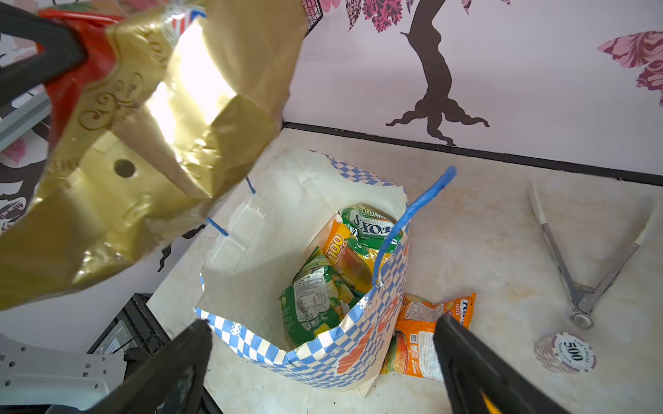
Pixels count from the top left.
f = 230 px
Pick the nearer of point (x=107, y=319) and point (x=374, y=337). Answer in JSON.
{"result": "point (x=374, y=337)"}

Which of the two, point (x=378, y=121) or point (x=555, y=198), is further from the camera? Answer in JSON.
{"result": "point (x=378, y=121)"}

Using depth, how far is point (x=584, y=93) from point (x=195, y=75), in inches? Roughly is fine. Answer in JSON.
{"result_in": 25}

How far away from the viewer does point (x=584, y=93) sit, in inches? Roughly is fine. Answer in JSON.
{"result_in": 16}

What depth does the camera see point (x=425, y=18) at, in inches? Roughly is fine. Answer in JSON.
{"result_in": 18}

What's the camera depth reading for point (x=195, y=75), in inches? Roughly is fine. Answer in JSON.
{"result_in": 4}

